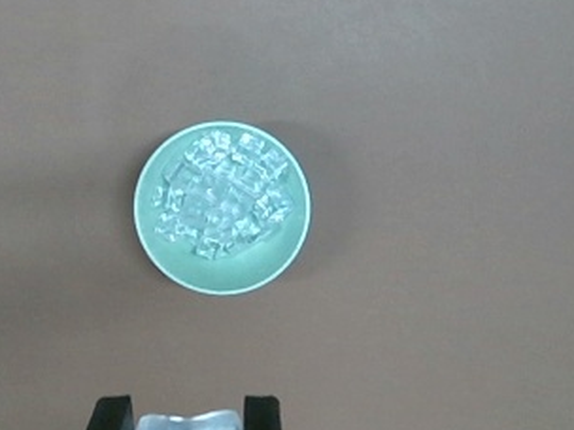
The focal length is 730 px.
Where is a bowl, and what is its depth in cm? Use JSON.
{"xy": [223, 208], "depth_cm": 58.2}
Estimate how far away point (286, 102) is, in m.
0.597
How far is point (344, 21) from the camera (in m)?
0.587
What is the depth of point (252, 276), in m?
0.574
